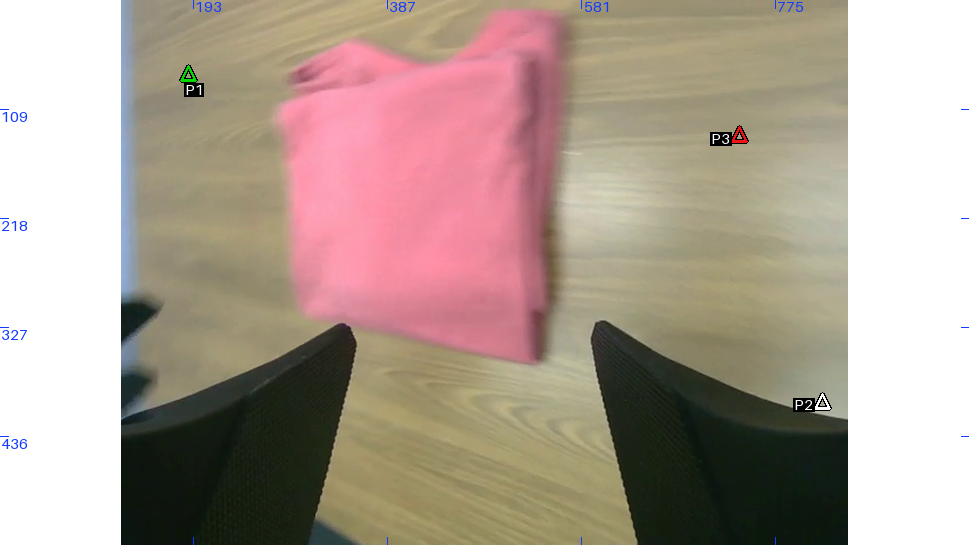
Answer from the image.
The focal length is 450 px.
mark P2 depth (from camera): 9.2 in
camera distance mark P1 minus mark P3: 9.6 in
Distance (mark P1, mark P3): 21.5 in
